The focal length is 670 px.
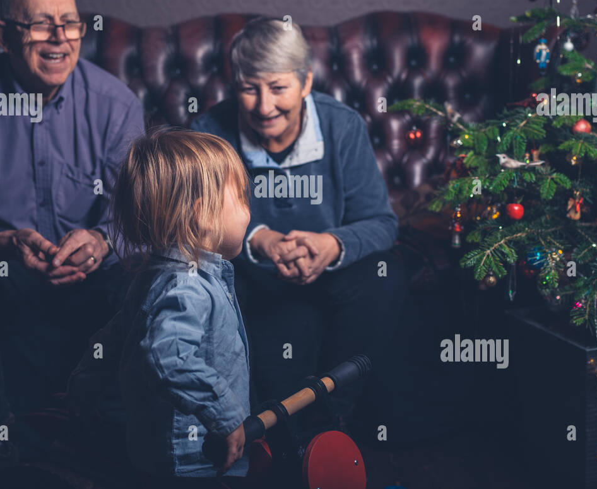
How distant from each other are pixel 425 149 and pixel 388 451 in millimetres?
1112

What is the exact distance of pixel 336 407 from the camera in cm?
185

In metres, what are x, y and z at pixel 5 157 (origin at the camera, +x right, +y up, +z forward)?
(-0.83, 0.25, 1.88)

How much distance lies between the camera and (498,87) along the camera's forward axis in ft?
8.37

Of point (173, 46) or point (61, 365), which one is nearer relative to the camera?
point (61, 365)

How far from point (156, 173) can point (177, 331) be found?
0.31 meters

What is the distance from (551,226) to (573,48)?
596 mm

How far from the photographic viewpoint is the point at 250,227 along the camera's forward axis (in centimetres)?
186

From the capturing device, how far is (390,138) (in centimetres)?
253

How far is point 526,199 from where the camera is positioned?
1.94 m

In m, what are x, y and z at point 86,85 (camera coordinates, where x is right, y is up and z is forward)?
(-0.62, 0.46, 1.94)

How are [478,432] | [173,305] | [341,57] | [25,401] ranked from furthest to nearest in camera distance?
[341,57]
[478,432]
[25,401]
[173,305]

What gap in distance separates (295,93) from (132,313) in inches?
32.1

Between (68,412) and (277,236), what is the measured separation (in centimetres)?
73

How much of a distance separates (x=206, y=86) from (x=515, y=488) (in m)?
1.63

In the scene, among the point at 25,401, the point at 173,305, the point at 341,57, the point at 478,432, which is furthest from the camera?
the point at 341,57

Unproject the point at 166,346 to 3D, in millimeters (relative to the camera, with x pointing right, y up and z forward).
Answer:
(-236, -181, 1205)

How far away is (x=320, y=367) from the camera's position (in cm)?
184

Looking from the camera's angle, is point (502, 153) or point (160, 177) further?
point (502, 153)

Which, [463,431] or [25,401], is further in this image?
[463,431]

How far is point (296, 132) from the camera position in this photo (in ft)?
6.27

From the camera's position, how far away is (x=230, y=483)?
1269mm

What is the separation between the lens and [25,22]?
6.01 feet
